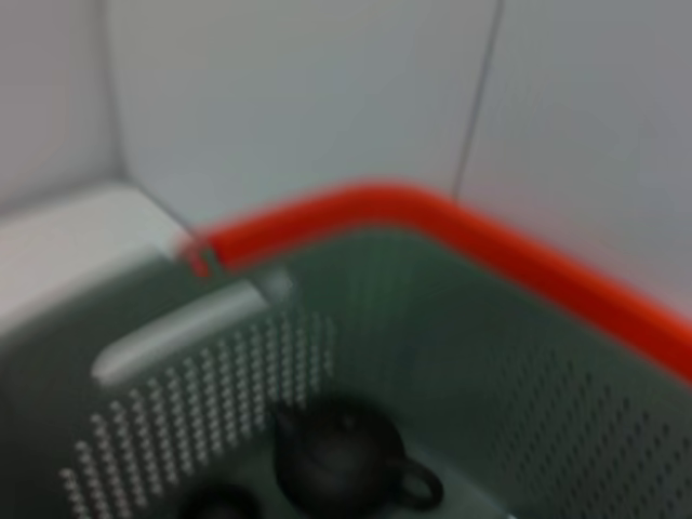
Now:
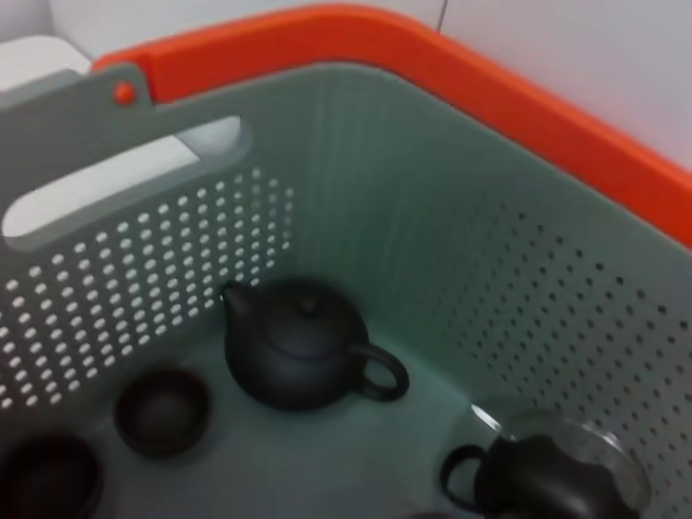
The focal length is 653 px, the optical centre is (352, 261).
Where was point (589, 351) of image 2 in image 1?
[607, 465]
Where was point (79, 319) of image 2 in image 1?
[148, 442]
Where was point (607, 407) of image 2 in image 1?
[627, 516]
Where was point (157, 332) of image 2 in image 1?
[212, 448]
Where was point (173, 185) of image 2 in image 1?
[230, 323]
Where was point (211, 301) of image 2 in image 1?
[260, 416]
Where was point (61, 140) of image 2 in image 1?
[142, 297]
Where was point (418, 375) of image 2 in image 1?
[454, 483]
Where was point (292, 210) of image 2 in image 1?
[333, 335]
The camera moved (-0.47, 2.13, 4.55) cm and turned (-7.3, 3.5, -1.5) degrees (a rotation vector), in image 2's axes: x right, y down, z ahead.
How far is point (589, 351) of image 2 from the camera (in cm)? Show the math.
In image 1: (607, 465)
Lens distortion: small
Corrected for the turn = (607, 465) rotated by (7.3, -3.5, 1.5) degrees = (551, 379)
Shift in x = 551 - 589 = -38 px
Pixels from centre = 551 - 352 = 199 px
Depth = (focal length * move right - pixels from centre * move ahead) / shift = (653 * (-0.47) - 199 * 4.55) / (-38) = (-306.91 - 905.45) / (-38) = -1212.36 / (-38) = 31.9 cm
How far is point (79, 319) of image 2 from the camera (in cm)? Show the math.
In image 1: (148, 442)
Lens distortion: small
Corrected for the turn = (148, 442) rotated by (7.3, -3.5, 1.5) degrees = (106, 352)
Shift in y = 352 - 319 = 33 px
Pixels from centre = 352 - 261 = 91 px
Depth = (focal length * move down - pixels from centre * move ahead) / shift = (653 * 2.13 - 91 * 4.55) / 33 = (1390.89 - 414.05) / 33 = 976.84 / 33 = 29.6 cm
